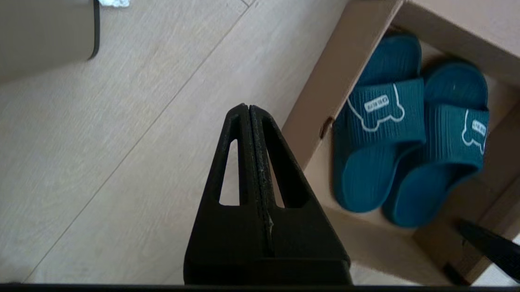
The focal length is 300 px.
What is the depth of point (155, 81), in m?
0.459
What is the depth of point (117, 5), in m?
0.416
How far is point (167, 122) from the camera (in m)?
0.479
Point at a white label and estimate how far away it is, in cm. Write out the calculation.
Pixel: (378, 102)
Endpoints: (365, 108), (388, 98)
Apparent size = sqrt((388 - 365)^2 + (108 - 98)^2) = 25 px
Physical size ≈ 3.3 cm
Depth = focal length * physical size / apparent size = 300 * 3.3 / 25 = 39.6 cm
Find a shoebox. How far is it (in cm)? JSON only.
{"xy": [456, 7], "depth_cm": 31.8}
